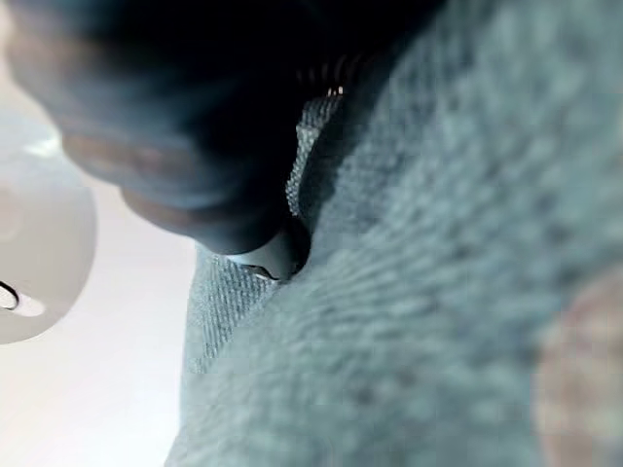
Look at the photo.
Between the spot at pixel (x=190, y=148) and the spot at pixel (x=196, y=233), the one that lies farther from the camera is the spot at pixel (x=196, y=233).
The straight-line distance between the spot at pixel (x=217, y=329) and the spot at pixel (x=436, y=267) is 9.4 centimetres.
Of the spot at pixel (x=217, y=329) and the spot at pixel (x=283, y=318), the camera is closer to the spot at pixel (x=283, y=318).
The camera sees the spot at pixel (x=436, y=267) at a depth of 5.0 centimetres.
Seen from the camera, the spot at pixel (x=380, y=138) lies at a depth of 6.6 centimetres.
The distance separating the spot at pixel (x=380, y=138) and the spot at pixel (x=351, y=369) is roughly 4.7 centimetres.
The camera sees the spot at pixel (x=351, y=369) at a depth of 5.3 centimetres.
